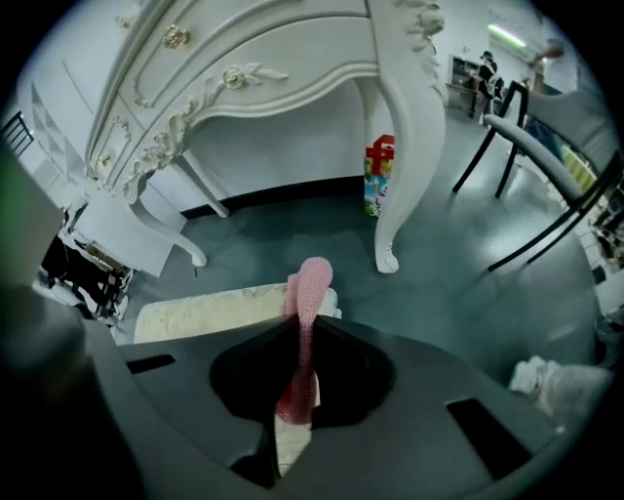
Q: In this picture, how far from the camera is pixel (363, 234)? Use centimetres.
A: 59.7 cm
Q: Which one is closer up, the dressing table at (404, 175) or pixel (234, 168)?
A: The dressing table at (404, 175)
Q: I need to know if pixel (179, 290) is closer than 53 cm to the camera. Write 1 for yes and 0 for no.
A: 0
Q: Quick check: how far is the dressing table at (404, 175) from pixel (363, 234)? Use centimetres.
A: 41.6 cm
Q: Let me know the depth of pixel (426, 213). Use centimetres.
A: 55.8 cm
